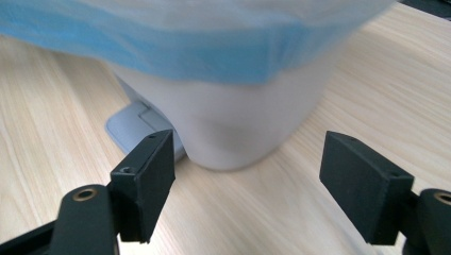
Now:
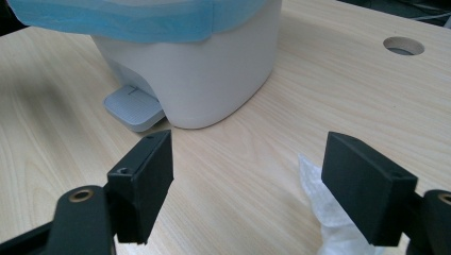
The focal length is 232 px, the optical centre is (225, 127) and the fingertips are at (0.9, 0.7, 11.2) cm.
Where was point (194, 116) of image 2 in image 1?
[223, 158]
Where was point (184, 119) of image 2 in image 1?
[209, 160]
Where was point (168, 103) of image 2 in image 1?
[192, 142]
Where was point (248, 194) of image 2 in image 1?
out of view
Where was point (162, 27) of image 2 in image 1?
[206, 61]
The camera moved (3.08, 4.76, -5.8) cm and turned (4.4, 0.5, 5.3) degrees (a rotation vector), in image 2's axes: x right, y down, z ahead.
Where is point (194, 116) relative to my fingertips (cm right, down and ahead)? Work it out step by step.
In image 1: (223, 158)
Lens distortion: small
Corrected for the turn = (223, 158) rotated by (-4.4, -0.5, -5.3) degrees = (225, 176)
Parallax in y = 176 - 116 = 60 px
Pixels from centre = 176 - 127 = 49 px
Depth = (focal length * move down - pixels from centre * move ahead) / parallax = (232 * 4.76 - 49 * (-5.8)) / 60 = (1104.32 - (-284.2)) / 60 = 1388.52 / 60 = 23.1 cm
Right of the camera = (x - centre x) * depth / focal length = (194 - 225) * 23.1 / 232 = -3.1 cm
Down from the camera = (y - centre y) * depth / focal length = (116 - 127) * 23.1 / 232 = -1.1 cm
From the fingertips = (right, down, depth) - fingertips = (-3.1, -1.1, 23.1) - (0.9, 0.7, 11.2) = (-4.0, -1.8, 11.9) cm
Between the fingers? no
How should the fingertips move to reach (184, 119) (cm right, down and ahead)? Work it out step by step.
In image 1: (209, 160)
Lens distortion: small
Corrected for the turn = (209, 160) rotated by (-4.4, -0.5, -5.3) degrees = (211, 180)
Parallax in y = 180 - 119 = 61 px
Pixels from centre = 180 - 127 = 53 px
Depth = (focal length * move down - pixels from centre * move ahead) / parallax = (232 * 4.76 - 53 * (-5.8)) / 61 = (1104.32 - (-307.4)) / 61 = 1411.72 / 61 = 23.1 cm
Right of the camera = (x - centre x) * depth / focal length = (184 - 225) * 23.1 / 232 = -4.1 cm
Down from the camera = (y - centre y) * depth / focal length = (119 - 127) * 23.1 / 232 = -0.8 cm
From the fingertips = (right, down, depth) - fingertips = (-4.1, -0.8, 23.1) - (0.9, 0.7, 11.2) = (-5.0, -1.5, 11.9) cm
Between the fingers? no
